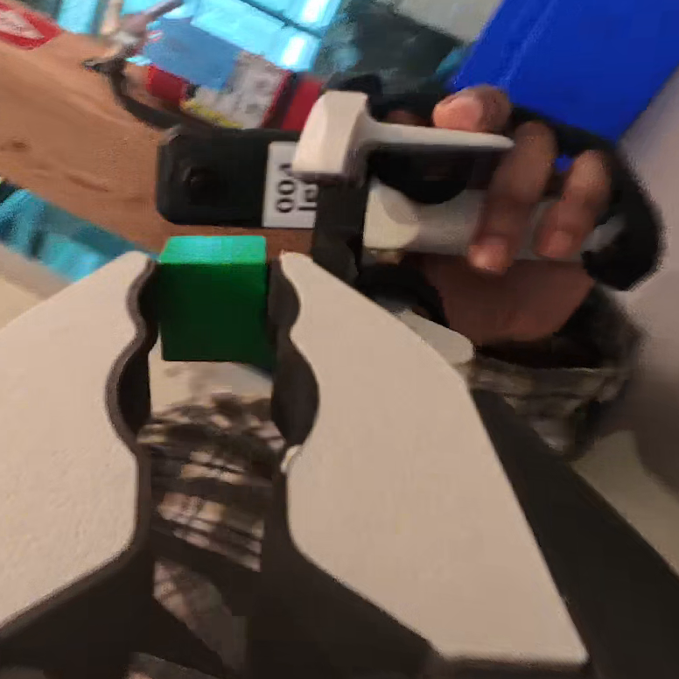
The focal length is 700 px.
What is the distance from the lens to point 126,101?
0.835m

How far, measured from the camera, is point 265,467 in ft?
1.505

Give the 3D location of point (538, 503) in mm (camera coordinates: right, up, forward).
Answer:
(20, -18, 84)

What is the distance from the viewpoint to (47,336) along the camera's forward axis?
0.315ft

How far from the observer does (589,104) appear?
1.836ft

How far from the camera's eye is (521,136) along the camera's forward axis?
0.897 feet

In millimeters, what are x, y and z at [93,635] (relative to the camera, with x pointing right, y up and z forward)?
(-25, -30, 68)

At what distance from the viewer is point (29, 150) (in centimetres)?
88.1

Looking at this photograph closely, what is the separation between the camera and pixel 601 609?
0.242 ft

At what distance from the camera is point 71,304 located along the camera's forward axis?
0.340 ft

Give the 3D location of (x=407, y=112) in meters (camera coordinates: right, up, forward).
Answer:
(0.023, 0.090, 0.285)

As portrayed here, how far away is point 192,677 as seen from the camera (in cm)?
37.6
